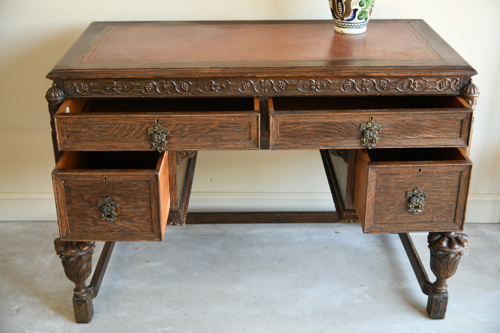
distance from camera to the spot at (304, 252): 266 cm.
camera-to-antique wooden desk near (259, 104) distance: 209 cm.
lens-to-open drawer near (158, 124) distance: 204 cm.
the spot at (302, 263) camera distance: 260 cm.
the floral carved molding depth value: 207 cm.
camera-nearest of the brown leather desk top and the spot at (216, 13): The brown leather desk top.
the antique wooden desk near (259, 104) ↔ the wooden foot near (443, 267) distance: 75 cm.
